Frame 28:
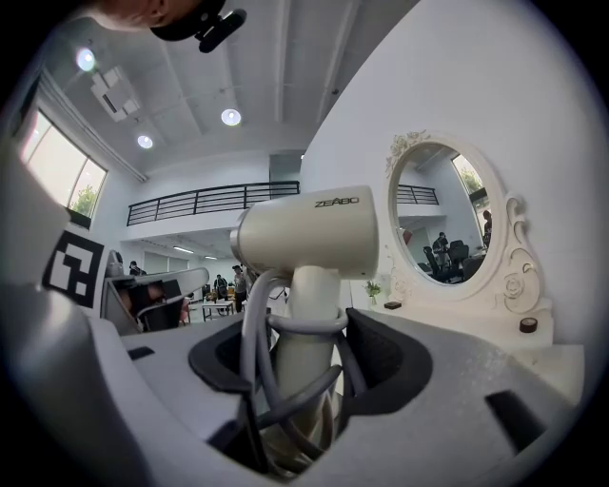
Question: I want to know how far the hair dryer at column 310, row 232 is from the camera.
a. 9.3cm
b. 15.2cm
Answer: a

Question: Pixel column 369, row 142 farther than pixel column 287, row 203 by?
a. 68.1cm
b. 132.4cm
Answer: a

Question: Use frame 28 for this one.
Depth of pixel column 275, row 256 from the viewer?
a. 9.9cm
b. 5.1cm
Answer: a

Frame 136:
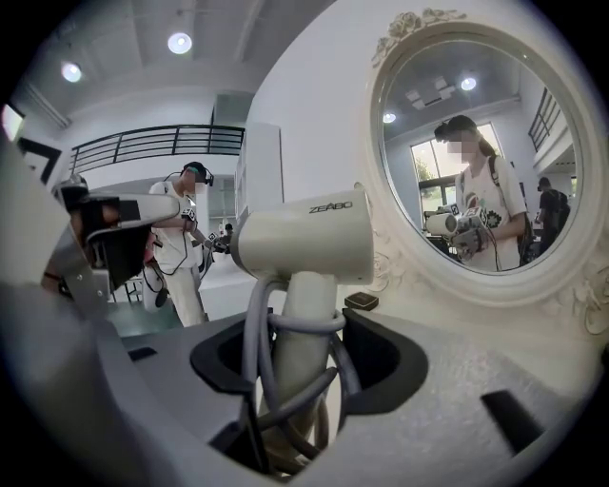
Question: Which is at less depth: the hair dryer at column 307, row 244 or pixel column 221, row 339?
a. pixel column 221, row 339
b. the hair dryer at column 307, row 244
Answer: a

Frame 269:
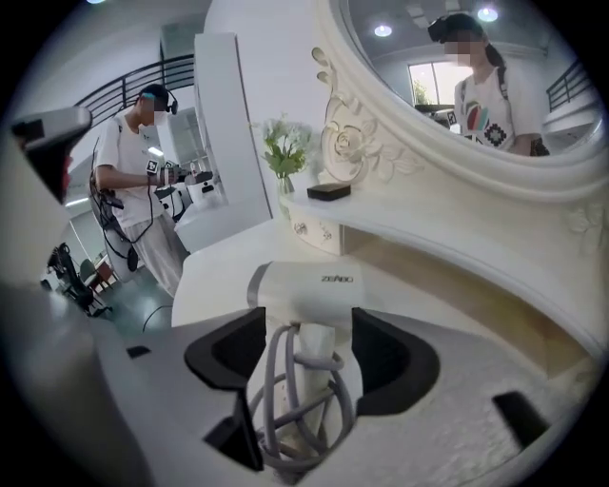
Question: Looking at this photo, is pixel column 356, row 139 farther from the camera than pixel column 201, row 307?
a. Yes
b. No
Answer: a

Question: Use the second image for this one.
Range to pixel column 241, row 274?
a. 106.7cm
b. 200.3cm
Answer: a

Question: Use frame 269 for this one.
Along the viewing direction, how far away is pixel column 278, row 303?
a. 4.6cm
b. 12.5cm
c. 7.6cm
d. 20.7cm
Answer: b

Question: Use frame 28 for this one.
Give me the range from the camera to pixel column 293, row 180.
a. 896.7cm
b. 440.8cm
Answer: b

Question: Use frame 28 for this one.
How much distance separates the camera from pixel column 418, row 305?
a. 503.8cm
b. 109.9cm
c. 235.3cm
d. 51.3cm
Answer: d

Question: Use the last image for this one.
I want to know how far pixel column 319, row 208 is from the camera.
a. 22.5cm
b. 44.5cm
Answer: a

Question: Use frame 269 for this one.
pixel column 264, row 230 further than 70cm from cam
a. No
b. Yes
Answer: a

